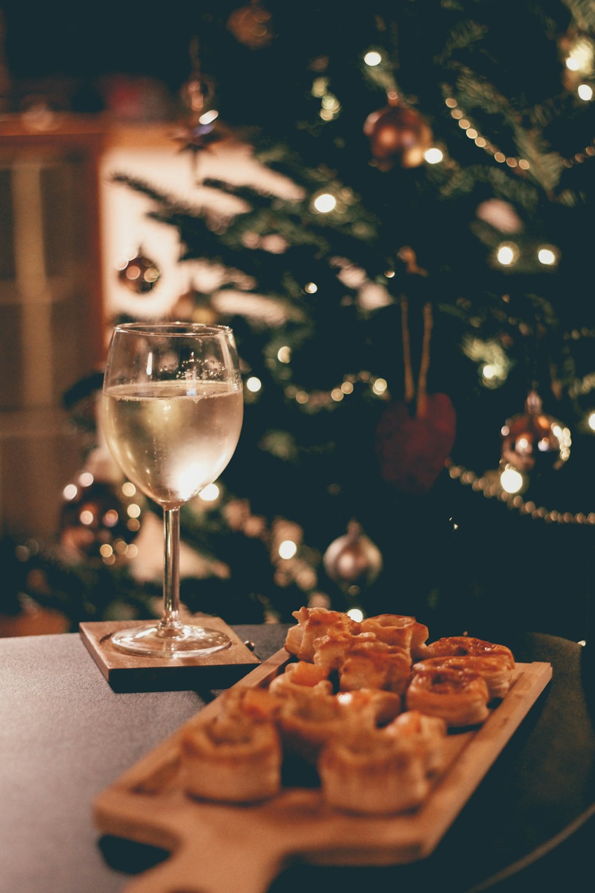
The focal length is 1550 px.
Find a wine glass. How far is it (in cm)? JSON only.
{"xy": [171, 446], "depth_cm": 88.3}
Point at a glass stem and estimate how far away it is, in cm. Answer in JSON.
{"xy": [171, 571], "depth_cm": 88.1}
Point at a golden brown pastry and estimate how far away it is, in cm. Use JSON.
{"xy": [372, 773], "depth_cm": 65.7}
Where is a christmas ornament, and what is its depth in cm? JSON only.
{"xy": [422, 430], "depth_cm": 121.5}
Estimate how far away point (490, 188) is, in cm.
139.1
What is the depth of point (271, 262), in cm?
141.2
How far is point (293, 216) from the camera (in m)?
1.536
